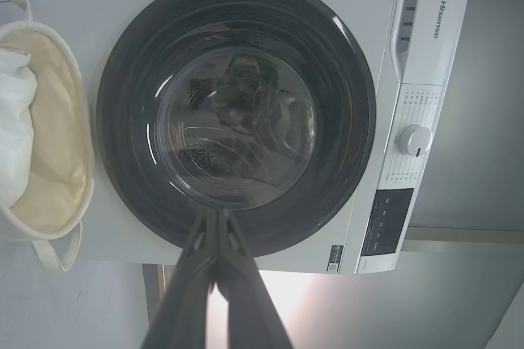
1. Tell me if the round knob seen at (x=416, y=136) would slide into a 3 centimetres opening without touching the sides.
No
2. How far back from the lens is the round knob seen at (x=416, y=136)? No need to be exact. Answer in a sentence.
From where the picture was taken, the round knob seen at (x=416, y=136) is about 45 centimetres away.
